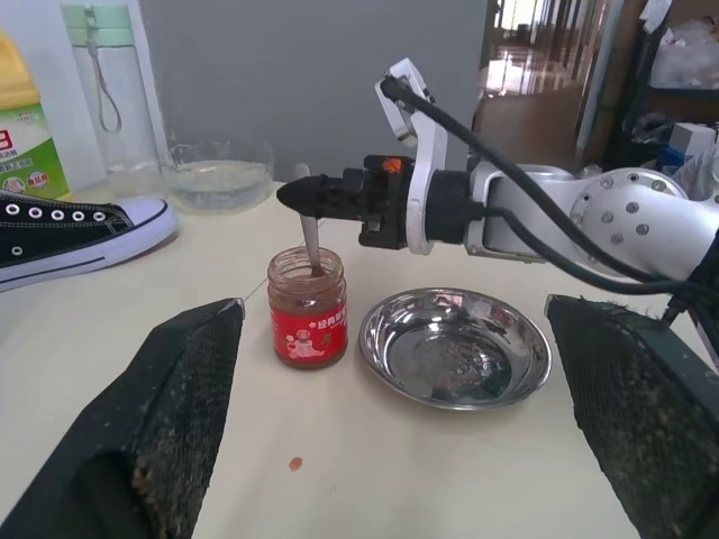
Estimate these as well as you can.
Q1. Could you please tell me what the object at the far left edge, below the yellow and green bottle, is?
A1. It is a black and white sneaker.

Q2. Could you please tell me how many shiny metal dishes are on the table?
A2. There is one shiny metal dish on the table.

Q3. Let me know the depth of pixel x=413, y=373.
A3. Estimated at 336 mm.

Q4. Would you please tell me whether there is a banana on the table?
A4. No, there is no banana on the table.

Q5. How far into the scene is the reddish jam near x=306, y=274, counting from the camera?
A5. 312 mm.

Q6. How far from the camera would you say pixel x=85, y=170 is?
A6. Roughly 675 mm.

